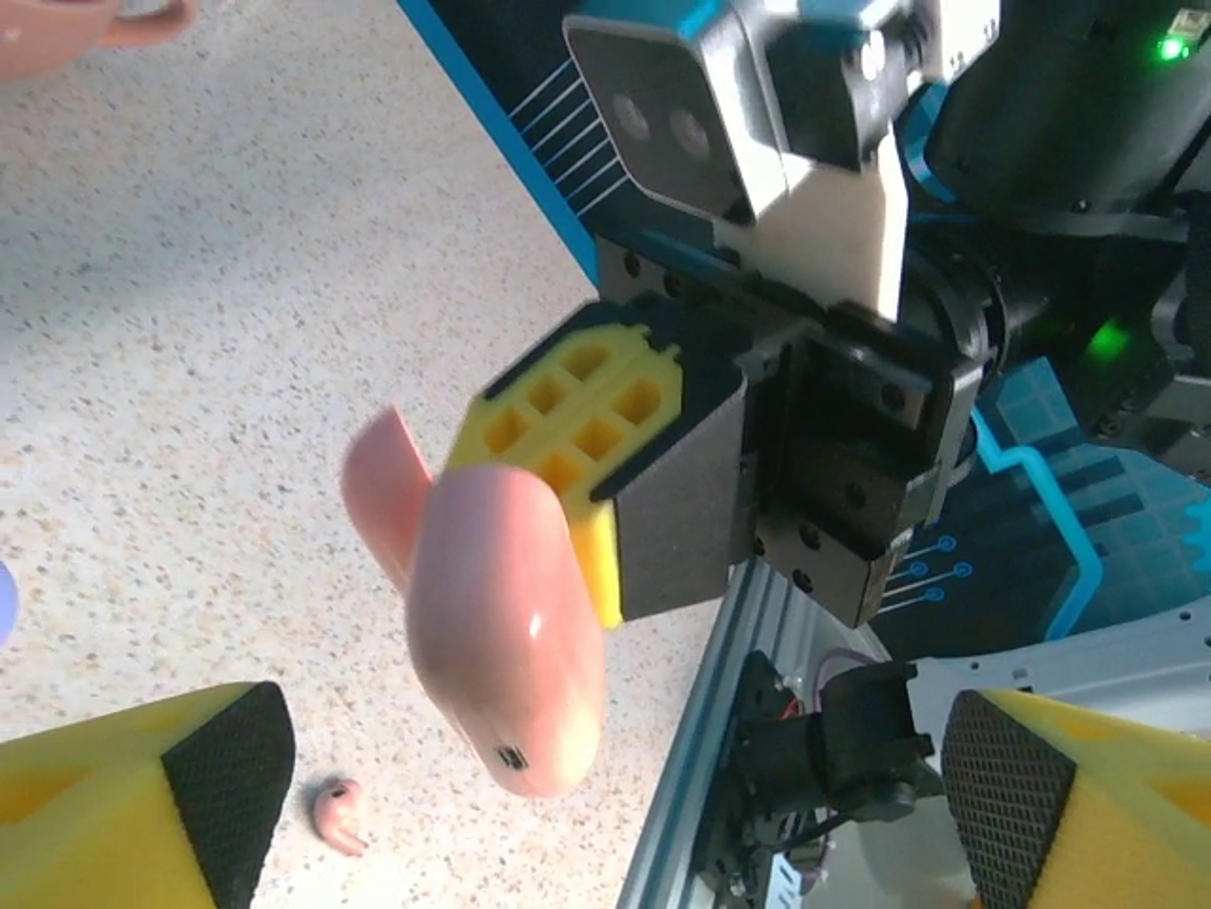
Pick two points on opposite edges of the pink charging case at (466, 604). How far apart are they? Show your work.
Real span ≈ 2.6 cm
Endpoints: (406, 631), (576, 558)
Span in pixels = √((576 − 406)² + (631 − 558)²) = 185 px
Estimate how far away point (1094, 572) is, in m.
0.72
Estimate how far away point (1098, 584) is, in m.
0.72
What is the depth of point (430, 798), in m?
0.35
